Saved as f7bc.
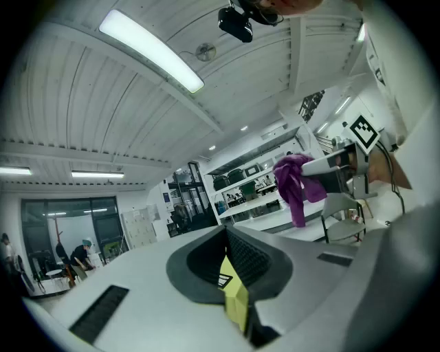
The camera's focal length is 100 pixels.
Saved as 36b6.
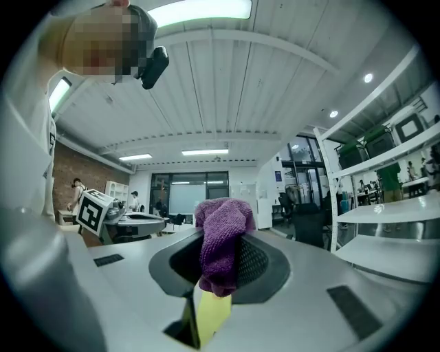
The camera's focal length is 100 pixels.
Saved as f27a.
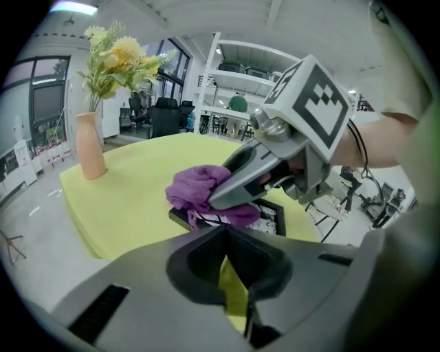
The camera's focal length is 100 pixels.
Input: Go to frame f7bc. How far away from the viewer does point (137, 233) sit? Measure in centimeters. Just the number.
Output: 251
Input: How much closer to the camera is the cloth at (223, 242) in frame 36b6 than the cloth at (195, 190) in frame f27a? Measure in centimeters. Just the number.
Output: 6
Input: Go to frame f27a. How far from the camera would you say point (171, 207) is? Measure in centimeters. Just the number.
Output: 15
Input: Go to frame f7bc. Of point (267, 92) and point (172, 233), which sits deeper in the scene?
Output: point (172, 233)
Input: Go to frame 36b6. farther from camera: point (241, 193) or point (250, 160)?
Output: point (250, 160)
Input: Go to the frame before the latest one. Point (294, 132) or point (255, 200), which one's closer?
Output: point (294, 132)
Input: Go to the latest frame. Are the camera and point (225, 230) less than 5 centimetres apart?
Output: nope
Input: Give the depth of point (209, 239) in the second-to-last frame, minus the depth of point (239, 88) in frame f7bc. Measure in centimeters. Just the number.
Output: -145
